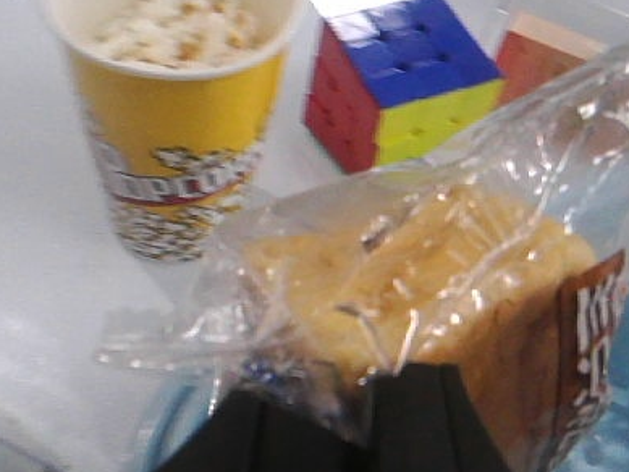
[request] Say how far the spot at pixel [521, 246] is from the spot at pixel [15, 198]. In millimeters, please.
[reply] 436 millimeters.
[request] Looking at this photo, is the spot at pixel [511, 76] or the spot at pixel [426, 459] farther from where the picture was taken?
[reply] The spot at pixel [511, 76].
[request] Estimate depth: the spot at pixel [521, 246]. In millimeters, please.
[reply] 145 millimeters.
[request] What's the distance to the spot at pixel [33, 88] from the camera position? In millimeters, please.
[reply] 570 millimeters.
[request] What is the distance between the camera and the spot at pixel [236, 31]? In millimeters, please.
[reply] 392 millimeters.
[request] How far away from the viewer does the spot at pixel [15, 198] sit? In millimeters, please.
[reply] 516 millimeters.
